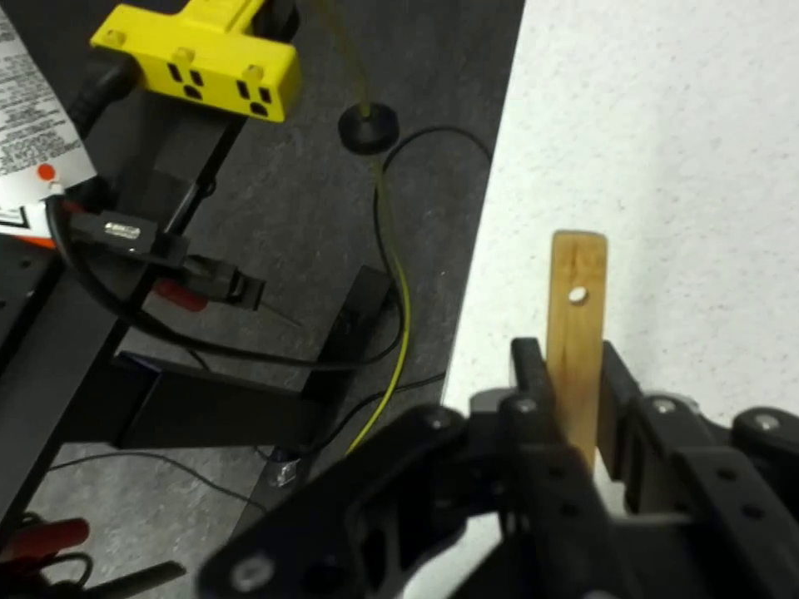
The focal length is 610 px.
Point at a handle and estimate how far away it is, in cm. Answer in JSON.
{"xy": [577, 334], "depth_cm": 14.8}
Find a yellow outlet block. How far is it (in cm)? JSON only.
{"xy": [198, 63], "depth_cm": 32.2}
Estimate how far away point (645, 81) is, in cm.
35.0
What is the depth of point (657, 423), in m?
0.120
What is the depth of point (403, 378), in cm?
117.1
